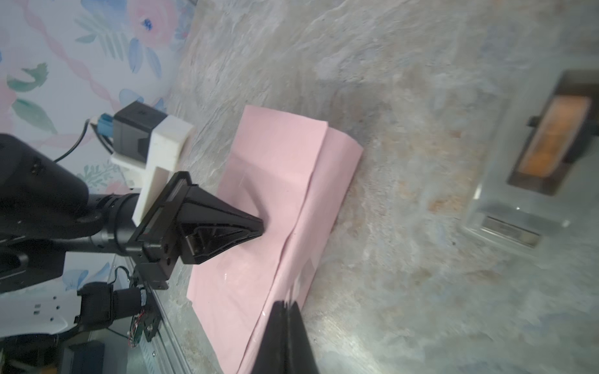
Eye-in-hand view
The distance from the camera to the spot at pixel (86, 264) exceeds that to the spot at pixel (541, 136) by 51.8 centimeters.
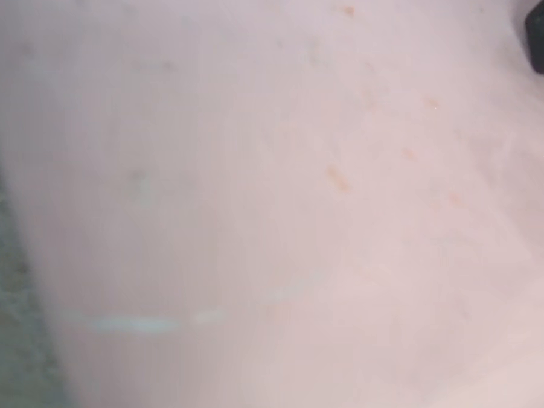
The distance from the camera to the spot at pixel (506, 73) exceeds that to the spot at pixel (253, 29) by 2.8 centimeters.
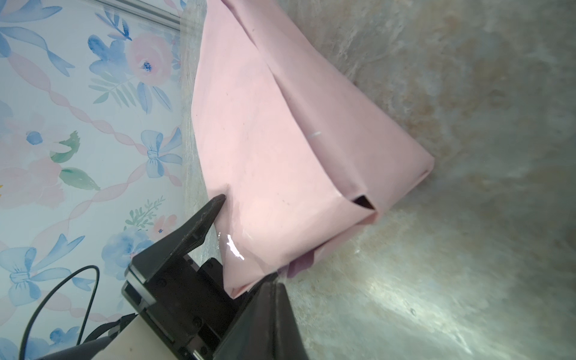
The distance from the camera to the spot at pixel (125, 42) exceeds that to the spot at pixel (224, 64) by 44.0 centimeters.
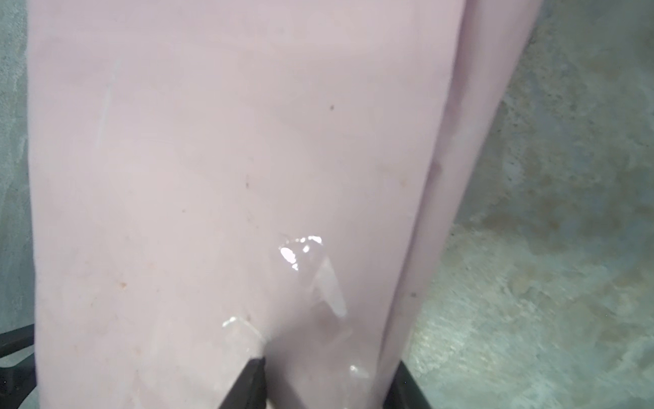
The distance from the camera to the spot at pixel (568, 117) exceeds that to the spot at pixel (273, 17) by 4.0 centimeters.
